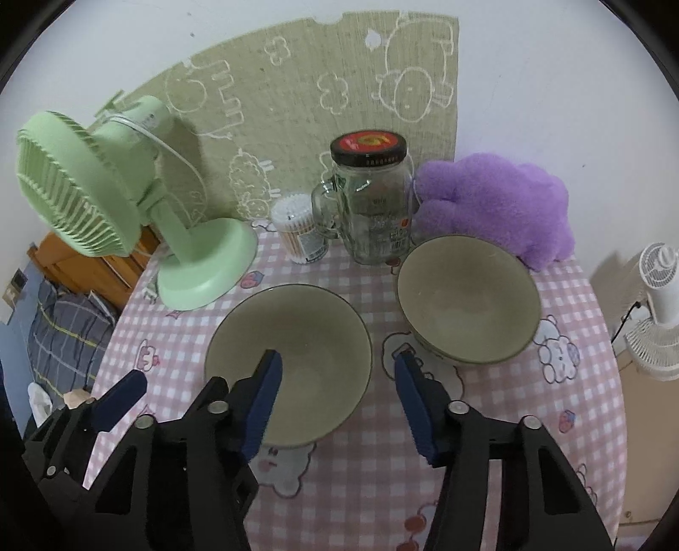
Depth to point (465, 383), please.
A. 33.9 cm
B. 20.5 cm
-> B
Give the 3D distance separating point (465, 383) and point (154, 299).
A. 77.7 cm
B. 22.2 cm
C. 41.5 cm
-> C
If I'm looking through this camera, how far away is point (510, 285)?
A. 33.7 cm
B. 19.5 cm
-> B
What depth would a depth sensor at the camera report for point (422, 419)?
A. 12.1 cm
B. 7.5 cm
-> B
